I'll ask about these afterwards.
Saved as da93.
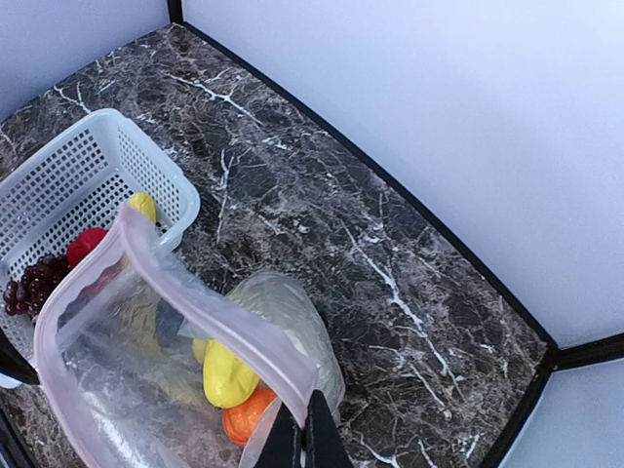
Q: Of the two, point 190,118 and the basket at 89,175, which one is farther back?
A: Point 190,118.
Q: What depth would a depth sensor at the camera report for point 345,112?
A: 56.5 centimetres.
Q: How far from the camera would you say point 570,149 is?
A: 30.7 centimetres.
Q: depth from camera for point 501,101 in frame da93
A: 34.4 centimetres.
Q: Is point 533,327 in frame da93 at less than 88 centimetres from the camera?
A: Yep.
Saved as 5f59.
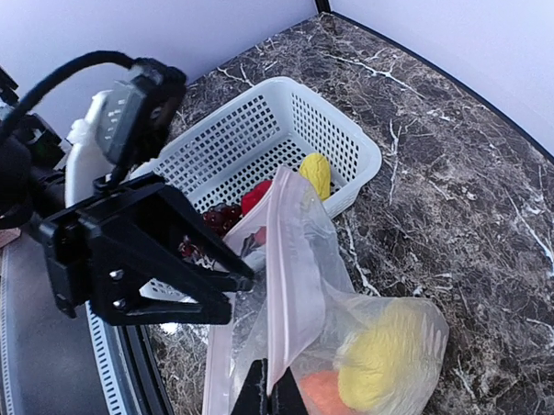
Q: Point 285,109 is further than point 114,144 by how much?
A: 37.4 centimetres.
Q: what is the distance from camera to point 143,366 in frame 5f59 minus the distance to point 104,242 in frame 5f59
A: 27.9 centimetres.
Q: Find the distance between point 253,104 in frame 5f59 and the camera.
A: 50.0 centimetres.
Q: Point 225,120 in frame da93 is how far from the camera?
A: 56.7 centimetres.
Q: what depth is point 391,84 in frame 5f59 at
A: 55.2 centimetres.
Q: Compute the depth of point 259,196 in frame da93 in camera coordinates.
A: 50.7 centimetres.
